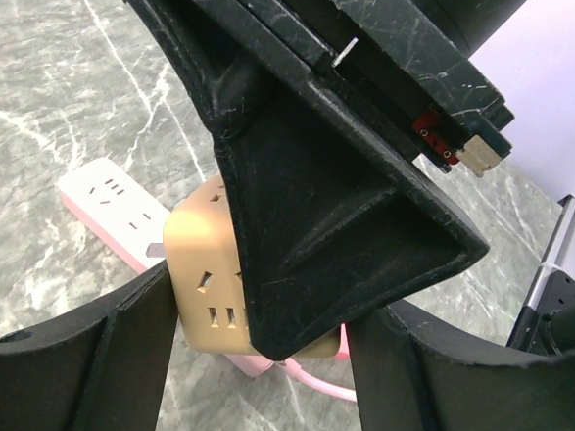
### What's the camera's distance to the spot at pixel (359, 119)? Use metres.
~0.078 metres

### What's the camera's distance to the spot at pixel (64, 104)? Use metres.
~0.350 metres

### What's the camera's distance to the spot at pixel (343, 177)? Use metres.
~0.090 metres

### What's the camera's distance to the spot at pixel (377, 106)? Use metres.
~0.095 metres

